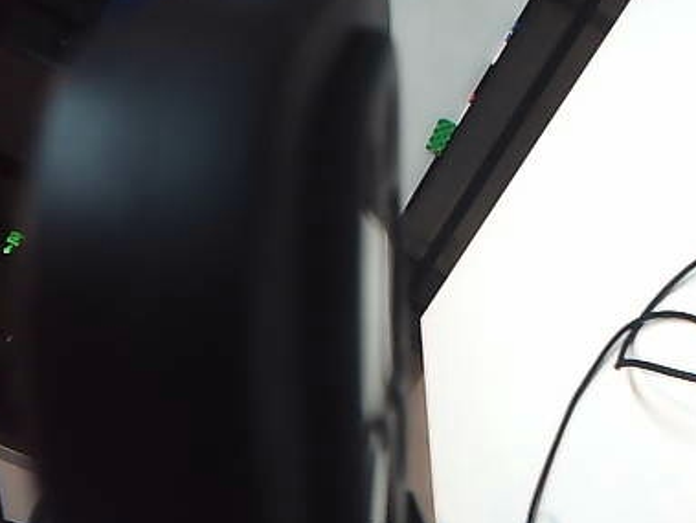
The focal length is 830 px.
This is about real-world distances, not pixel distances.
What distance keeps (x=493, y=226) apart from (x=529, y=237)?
0.348 feet

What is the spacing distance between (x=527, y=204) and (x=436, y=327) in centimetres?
15.6

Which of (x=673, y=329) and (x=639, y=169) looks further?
(x=639, y=169)

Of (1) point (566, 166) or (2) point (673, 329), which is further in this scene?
(1) point (566, 166)

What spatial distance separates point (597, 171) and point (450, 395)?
0.214m

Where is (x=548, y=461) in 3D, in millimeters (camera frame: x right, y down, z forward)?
(113, 113, 472)

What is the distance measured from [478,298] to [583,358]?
0.767 ft

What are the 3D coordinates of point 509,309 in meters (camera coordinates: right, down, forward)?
(0.125, 0.037, 0.642)

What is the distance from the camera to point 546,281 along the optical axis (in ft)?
1.969

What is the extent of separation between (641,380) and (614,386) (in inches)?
0.97

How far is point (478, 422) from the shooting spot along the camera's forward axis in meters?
0.598

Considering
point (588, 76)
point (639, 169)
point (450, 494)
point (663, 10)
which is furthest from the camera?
point (588, 76)

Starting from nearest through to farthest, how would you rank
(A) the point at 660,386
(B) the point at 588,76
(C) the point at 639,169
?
1. (A) the point at 660,386
2. (C) the point at 639,169
3. (B) the point at 588,76

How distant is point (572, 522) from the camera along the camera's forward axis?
424mm

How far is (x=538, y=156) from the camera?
0.750m

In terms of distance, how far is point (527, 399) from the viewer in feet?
1.771

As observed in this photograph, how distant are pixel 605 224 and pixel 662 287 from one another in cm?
11.1

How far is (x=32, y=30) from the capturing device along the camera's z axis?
3.431 meters

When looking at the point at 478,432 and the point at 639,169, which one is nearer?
the point at 639,169

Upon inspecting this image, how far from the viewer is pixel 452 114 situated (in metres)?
2.009

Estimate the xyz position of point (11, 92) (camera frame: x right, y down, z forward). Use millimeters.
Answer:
(-887, -452, 2308)

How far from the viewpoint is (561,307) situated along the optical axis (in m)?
0.556

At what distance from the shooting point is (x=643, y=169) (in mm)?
533
